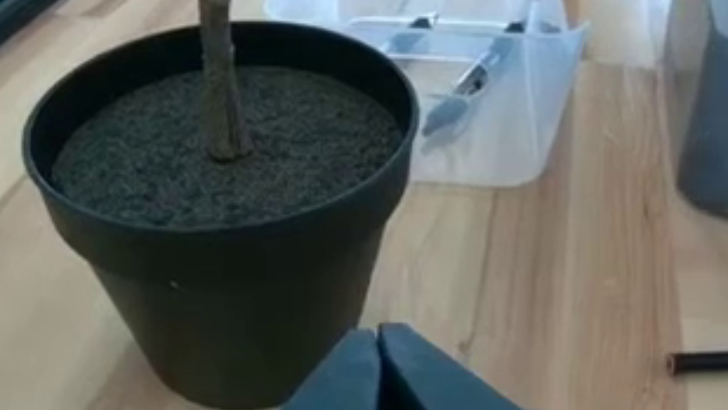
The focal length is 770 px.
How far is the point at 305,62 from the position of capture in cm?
28.4

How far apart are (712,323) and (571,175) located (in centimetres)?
10.3

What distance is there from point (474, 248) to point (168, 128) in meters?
0.150

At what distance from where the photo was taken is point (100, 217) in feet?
0.648

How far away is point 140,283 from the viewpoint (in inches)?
8.31

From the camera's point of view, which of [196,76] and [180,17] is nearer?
[196,76]

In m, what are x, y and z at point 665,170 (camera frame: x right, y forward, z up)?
(0.148, 0.389, 0.016)

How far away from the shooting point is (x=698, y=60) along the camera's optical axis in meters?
0.345

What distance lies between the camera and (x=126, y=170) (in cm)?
23.7

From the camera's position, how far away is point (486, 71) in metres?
0.335

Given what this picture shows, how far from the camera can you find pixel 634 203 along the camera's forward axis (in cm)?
36.9

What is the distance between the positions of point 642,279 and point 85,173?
0.746 feet

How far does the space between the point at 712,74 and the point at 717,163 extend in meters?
0.042

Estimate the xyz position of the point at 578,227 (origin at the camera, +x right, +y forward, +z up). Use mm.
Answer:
(96, 354, -10)

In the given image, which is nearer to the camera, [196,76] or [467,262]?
[196,76]

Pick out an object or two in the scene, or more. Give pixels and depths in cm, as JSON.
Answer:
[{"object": "plant pot", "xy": [224, 199], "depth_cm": 22.7}]

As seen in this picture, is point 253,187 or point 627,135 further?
point 627,135

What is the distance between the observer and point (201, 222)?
0.715ft
